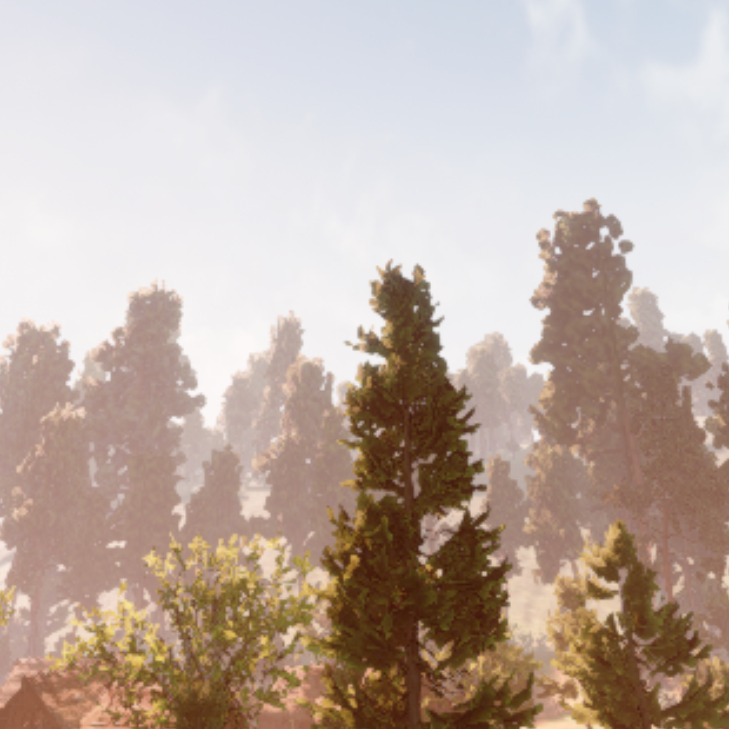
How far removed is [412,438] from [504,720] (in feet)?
32.3

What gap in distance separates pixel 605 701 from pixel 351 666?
15232 mm

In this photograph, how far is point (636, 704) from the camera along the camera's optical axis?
121ft

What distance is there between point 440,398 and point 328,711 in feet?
36.9

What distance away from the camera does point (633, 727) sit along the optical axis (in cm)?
3503

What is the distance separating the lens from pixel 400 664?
95.7 feet

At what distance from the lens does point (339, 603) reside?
26.7 metres

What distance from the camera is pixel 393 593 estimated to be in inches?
1031

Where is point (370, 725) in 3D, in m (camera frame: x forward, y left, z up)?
(28.02, -0.38, -11.75)

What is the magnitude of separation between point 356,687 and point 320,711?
1.57m

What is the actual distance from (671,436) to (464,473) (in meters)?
54.6

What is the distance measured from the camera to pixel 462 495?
27.5 metres

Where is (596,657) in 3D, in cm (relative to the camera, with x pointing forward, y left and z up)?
(3426, -1008, -1206)

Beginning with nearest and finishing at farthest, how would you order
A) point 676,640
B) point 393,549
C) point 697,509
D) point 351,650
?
1. point 351,650
2. point 393,549
3. point 676,640
4. point 697,509

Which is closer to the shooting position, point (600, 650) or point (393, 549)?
point (393, 549)

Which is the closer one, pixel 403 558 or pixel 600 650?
pixel 403 558

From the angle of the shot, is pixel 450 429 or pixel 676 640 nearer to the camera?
pixel 450 429

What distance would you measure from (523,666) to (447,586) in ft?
103

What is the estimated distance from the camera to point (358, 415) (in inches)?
1171

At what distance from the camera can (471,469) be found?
28.1 m

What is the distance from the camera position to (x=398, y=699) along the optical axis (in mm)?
30155

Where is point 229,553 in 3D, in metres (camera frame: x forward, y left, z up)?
(38.77, 6.26, -8.55)

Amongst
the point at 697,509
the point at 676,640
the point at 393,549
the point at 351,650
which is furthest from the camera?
the point at 697,509
